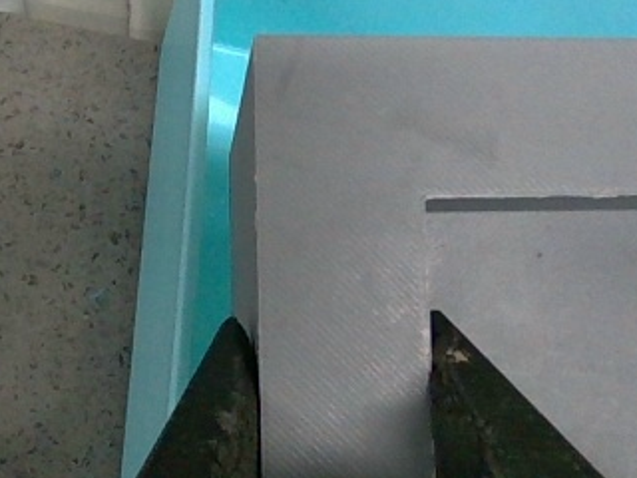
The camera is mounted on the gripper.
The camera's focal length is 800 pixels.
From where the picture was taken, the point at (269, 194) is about 90 millimeters away.
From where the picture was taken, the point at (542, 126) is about 98 millimeters away.
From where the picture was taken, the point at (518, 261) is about 107 millimeters away.
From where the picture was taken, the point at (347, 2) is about 300 millimeters away.
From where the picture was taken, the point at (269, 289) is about 89 millimeters away.
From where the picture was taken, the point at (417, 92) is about 95 millimeters away.
